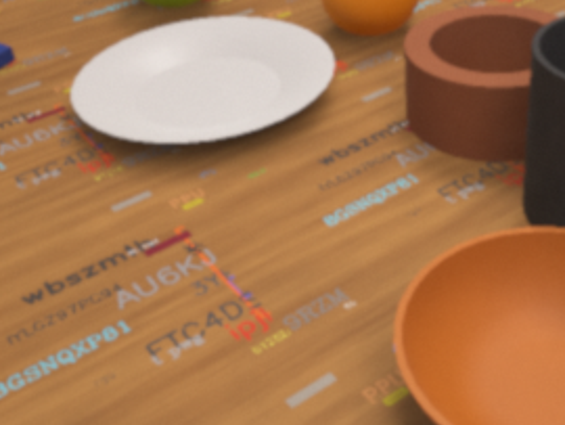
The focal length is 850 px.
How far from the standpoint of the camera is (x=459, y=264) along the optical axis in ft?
1.167

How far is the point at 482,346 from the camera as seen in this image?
350mm

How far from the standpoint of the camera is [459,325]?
0.351m

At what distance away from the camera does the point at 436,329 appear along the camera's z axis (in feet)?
1.130

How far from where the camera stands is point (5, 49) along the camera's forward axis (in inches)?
23.98
